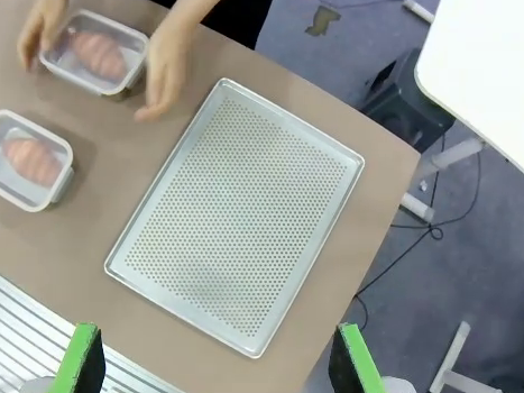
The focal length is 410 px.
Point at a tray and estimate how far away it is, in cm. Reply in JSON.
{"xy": [237, 213], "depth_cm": 69.2}
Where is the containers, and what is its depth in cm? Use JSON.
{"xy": [21, 160], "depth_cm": 65.1}
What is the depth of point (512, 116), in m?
0.74
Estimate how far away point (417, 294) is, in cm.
156.8
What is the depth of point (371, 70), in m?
1.70
